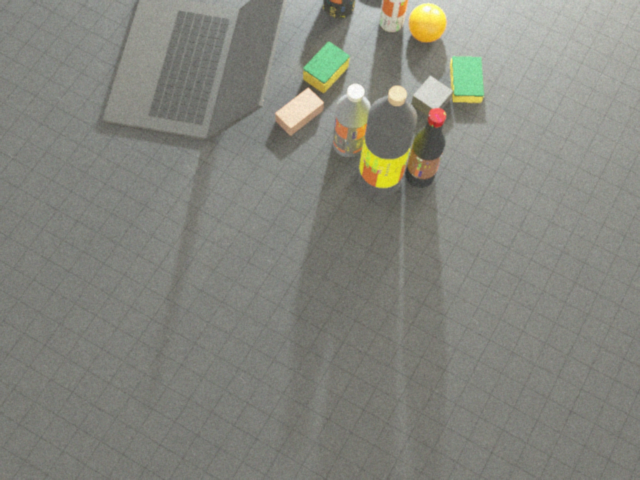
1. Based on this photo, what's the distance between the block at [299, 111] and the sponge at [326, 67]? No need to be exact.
around 11 centimeters
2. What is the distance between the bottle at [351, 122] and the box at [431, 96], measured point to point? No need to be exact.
around 23 centimeters
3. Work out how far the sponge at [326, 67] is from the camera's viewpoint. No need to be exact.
around 197 centimeters
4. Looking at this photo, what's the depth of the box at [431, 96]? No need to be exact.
around 196 centimeters
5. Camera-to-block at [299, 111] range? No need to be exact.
around 194 centimeters
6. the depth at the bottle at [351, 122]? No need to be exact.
around 181 centimeters
